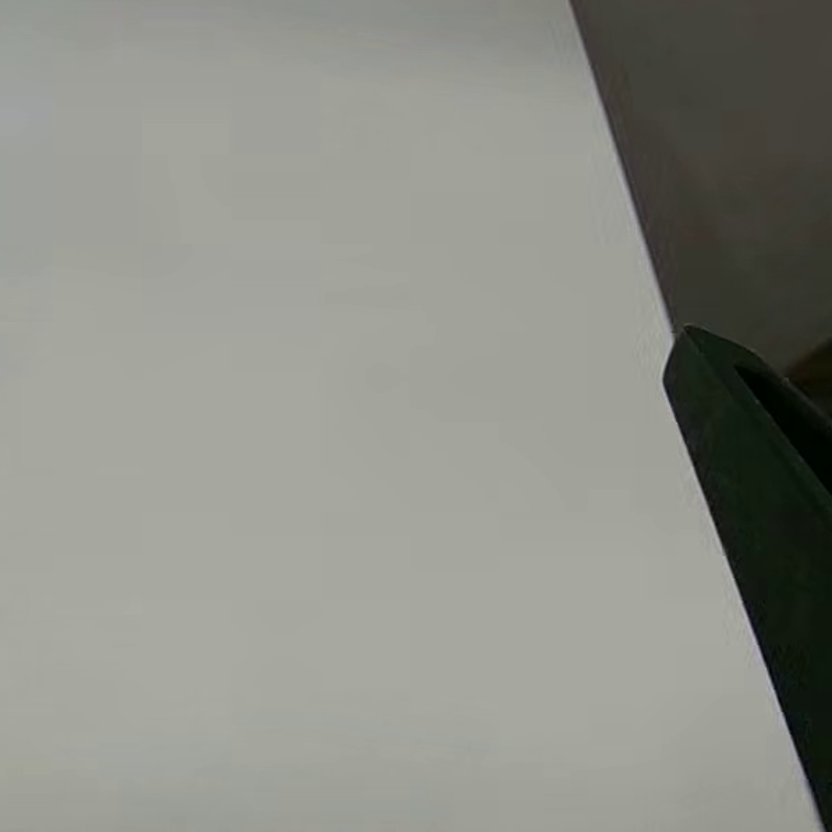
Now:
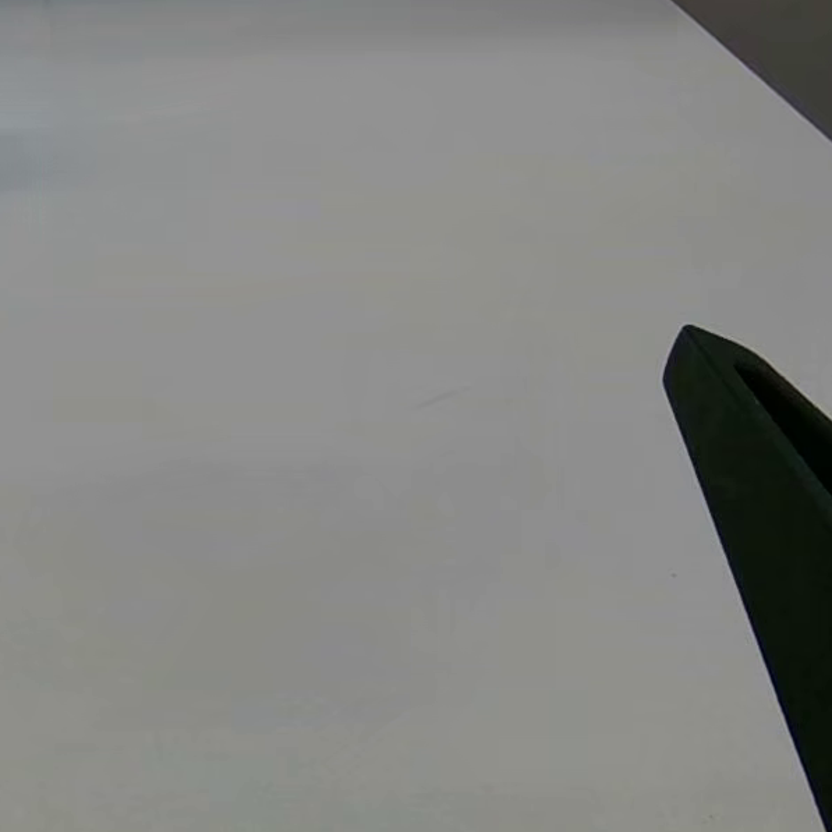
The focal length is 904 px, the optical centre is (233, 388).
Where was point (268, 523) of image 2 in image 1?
[83, 716]
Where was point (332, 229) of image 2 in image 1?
[160, 351]
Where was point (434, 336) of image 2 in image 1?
[234, 507]
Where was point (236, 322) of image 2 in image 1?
[66, 474]
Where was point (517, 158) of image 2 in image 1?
[337, 264]
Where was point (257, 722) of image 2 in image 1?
out of view
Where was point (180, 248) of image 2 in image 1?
[16, 362]
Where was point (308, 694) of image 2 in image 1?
out of view
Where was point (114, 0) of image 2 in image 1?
out of view
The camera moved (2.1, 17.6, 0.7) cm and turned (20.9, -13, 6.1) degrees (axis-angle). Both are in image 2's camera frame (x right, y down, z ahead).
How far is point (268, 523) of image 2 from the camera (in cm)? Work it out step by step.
Same point in image 1: (83, 716)
Lens distortion: small
With the camera's turn undone = (83, 716) rotated by (-20.9, 13, -6.1) degrees = (345, 1171)
Disparity in y = 1171 - 523 = 648 px
Pixels from centre = 1171 - 388 = 783 px
Depth = (focal length * move down - pixels from centre * move ahead) / disparity = (904 * 17.6 - 783 * 0.7) / 648 = (15910.4 - 548.1) / 648 = 15362.3 / 648 = 23.7 cm
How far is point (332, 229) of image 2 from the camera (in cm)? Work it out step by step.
Same point in image 1: (160, 351)
Lens distortion: small
With the camera's turn undone = (160, 351) rotated by (-20.9, 13, -6.1) degrees = (385, 691)
Disparity in y = 691 - 229 = 462 px
Pixels from centre = 691 - 388 = 303 px
Depth = (focal length * move down - pixels from centre * move ahead) / disparity = (904 * 17.6 - 303 * 0.7) / 462 = (15910.4 - 212.1) / 462 = 15698.3 / 462 = 34.0 cm
